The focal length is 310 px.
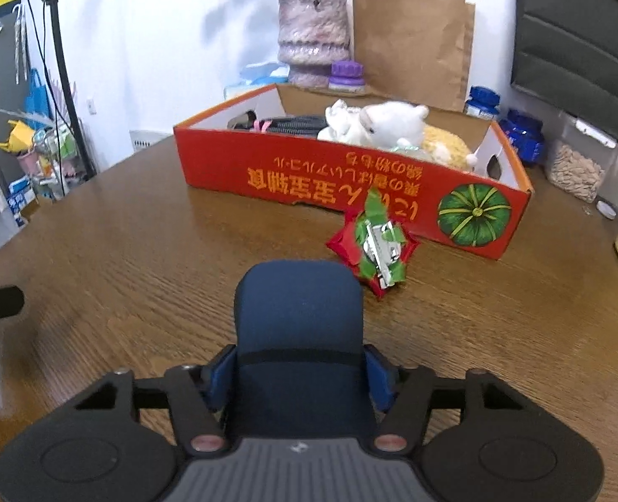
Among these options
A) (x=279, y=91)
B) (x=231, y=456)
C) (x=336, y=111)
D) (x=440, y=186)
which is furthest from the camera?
(x=279, y=91)

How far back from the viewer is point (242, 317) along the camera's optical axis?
13.6 cm

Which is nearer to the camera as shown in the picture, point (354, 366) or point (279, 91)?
point (354, 366)

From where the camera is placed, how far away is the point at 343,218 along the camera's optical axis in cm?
27.1

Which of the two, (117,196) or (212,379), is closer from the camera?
(212,379)

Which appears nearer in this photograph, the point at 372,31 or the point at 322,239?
the point at 322,239

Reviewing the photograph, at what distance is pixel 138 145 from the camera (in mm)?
1102

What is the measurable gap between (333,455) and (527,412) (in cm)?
5.0

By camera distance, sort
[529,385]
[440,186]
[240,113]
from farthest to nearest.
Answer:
1. [240,113]
2. [440,186]
3. [529,385]

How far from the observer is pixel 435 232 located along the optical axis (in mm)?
243

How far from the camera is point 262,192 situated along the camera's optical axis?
11.38 inches

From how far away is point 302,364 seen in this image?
11.6cm

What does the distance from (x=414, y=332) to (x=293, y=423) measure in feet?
0.366

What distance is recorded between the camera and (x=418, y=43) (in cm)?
40.1

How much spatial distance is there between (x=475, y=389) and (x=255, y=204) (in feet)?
0.824

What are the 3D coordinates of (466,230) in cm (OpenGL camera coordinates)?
(12.6, 1.9, -22.8)

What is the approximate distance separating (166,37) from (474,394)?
42.46 inches

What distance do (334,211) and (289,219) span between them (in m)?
0.041

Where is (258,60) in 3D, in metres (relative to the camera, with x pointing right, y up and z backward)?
(-0.120, 0.471, -0.656)

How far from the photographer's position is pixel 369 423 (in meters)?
0.105

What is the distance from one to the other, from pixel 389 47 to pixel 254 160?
36.7 centimetres

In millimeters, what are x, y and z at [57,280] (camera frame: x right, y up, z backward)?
(-228, -21, -214)

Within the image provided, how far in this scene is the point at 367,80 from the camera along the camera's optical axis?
50.3 centimetres
